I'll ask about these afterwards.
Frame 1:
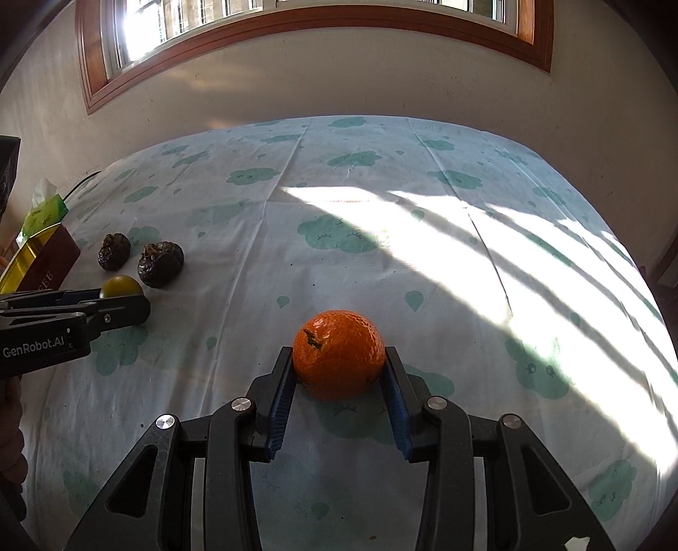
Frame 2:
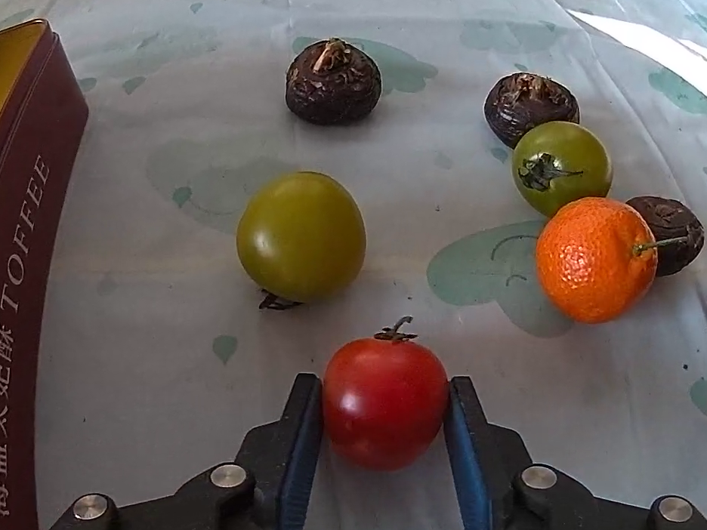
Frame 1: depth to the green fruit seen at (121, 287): 128 millimeters
